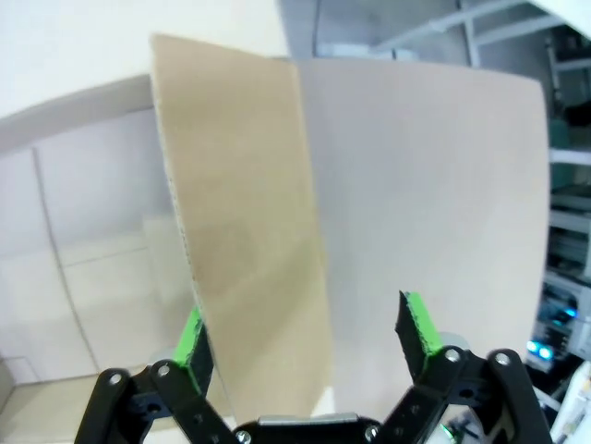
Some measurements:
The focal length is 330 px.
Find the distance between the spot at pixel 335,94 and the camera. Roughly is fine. Approximately 0.33 metres.
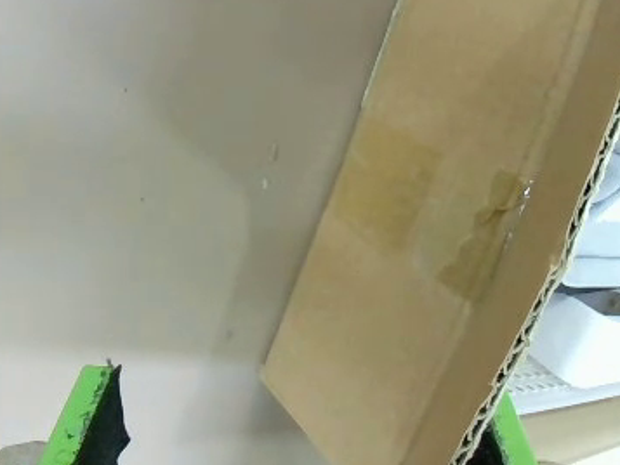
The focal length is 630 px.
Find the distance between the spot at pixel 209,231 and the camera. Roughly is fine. Approximately 0.27 metres.
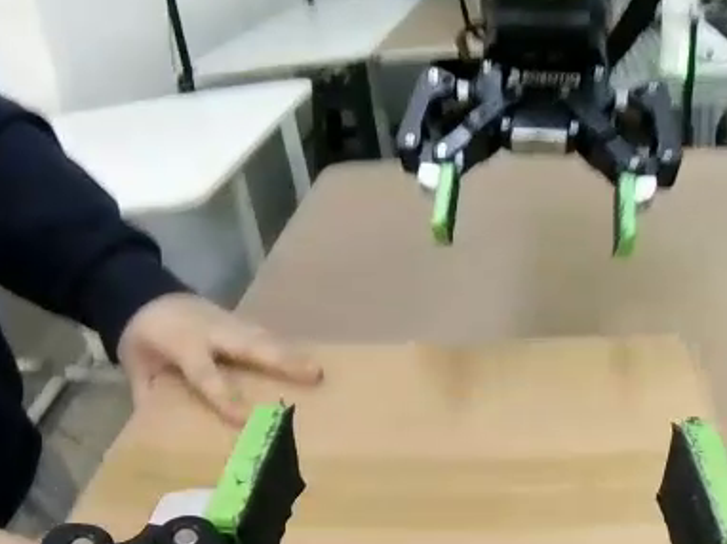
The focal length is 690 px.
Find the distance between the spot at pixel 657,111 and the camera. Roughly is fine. Approximately 0.33 metres.
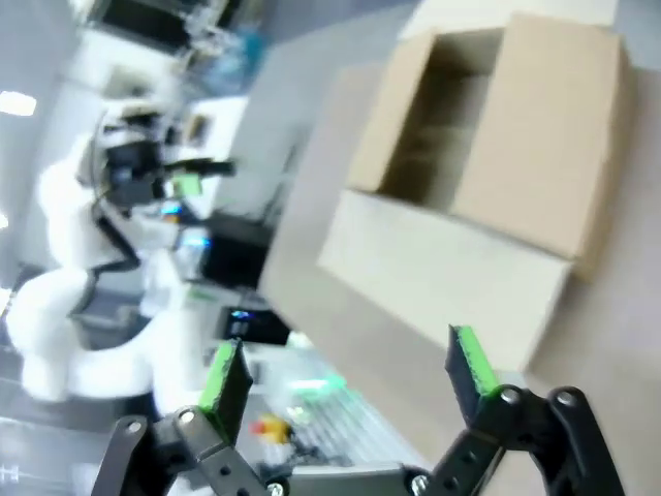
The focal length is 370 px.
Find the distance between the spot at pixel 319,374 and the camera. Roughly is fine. Approximately 0.86 metres.
